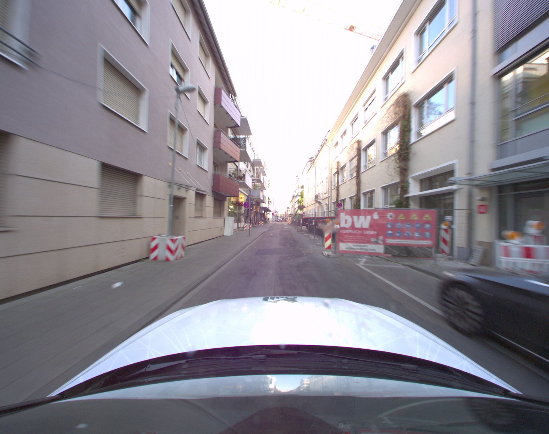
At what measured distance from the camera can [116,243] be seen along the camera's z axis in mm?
5782

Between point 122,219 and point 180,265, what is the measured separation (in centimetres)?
218

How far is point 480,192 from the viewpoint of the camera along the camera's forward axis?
7401 mm

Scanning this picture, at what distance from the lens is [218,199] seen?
583 inches

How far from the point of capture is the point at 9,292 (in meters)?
3.50

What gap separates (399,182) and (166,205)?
1200 centimetres

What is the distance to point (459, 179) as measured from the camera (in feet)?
24.2

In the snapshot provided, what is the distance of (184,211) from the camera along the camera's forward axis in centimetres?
996

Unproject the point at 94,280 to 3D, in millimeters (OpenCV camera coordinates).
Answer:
(-4269, 1472, 5050)

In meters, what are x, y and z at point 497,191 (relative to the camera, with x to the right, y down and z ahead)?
(7.63, -0.86, 7.11)

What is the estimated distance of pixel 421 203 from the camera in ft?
37.7

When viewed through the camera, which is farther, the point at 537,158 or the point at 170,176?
the point at 170,176

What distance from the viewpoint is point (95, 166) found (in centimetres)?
510

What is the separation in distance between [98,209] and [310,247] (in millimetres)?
9415

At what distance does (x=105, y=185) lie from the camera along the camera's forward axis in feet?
18.7

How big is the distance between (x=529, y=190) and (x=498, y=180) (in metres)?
1.54

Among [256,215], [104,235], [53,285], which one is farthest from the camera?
[256,215]

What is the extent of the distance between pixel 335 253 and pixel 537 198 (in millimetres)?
6041

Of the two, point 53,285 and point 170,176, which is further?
point 170,176

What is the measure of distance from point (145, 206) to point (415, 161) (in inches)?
504

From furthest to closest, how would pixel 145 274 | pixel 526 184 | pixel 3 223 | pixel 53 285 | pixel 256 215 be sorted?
pixel 256 215 → pixel 526 184 → pixel 145 274 → pixel 53 285 → pixel 3 223

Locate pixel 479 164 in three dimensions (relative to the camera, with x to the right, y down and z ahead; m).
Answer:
(7.34, -1.84, 7.44)

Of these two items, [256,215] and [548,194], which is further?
[256,215]
